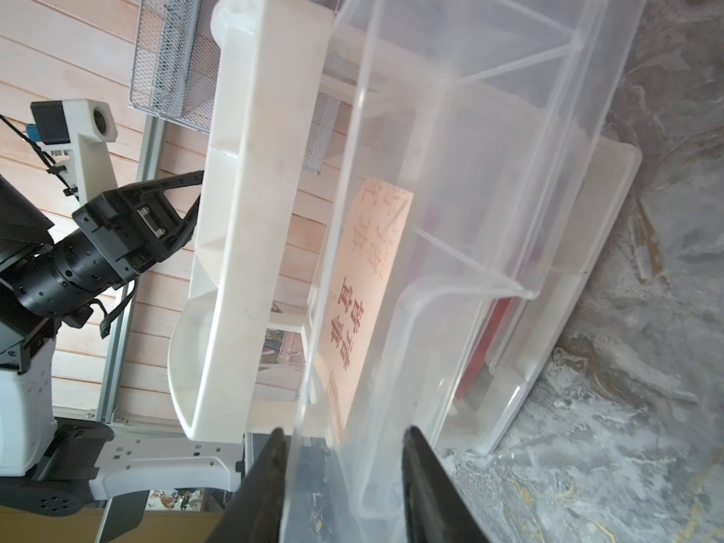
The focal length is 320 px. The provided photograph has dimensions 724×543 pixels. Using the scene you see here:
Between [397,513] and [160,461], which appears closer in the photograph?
[397,513]

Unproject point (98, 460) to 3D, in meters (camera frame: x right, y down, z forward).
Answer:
(-0.344, 0.229, 0.402)

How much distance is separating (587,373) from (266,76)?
0.810 ft

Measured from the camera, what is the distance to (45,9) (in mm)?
481

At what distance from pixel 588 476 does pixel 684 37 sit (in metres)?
0.26

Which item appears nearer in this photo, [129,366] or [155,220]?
[155,220]

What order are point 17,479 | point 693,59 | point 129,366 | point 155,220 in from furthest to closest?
point 129,366 > point 17,479 > point 155,220 > point 693,59

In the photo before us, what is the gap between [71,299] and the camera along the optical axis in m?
0.28

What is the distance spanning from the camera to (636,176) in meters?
0.22

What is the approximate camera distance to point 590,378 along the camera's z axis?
21.5 centimetres

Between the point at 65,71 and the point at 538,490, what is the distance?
0.84 meters

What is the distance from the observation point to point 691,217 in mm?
186

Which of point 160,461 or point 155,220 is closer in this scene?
point 155,220

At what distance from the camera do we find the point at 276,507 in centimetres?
7.7

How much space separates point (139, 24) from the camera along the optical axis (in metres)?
0.46

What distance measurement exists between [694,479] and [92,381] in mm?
953

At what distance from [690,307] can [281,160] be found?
222 mm

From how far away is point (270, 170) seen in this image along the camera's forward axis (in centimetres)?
12.3

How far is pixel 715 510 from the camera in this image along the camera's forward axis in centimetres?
15.7

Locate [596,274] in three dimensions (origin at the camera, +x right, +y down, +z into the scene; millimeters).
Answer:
(159, 2, 225)

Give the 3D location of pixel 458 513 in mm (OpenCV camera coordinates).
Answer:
(19, 45, 65)

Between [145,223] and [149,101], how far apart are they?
1.214ft

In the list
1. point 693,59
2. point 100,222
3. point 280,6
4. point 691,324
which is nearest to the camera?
point 280,6
